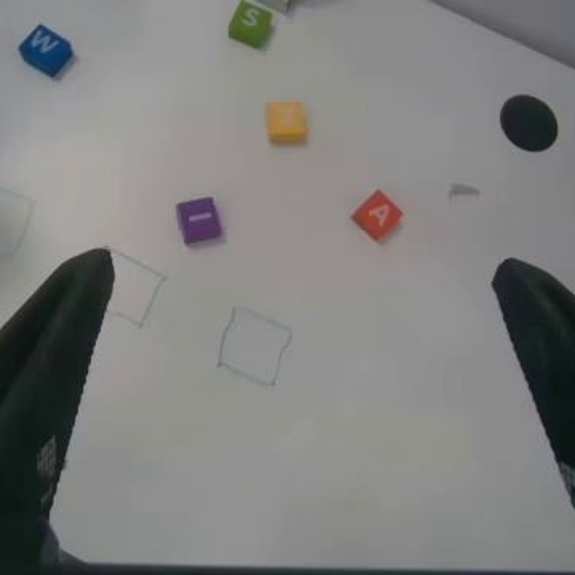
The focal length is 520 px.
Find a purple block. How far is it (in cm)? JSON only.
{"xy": [197, 213], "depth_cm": 40.7}
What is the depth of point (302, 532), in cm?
38.4
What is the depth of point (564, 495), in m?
0.419
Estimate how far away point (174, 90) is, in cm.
44.3
